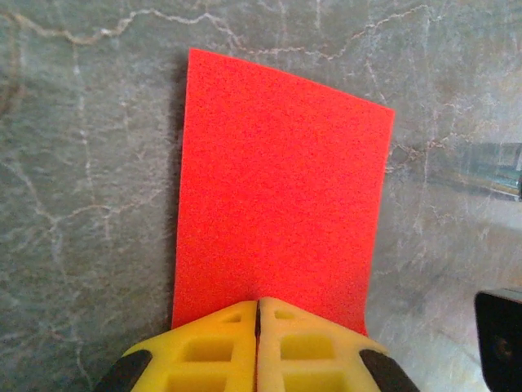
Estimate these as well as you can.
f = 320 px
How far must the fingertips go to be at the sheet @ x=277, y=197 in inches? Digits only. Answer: 1.4
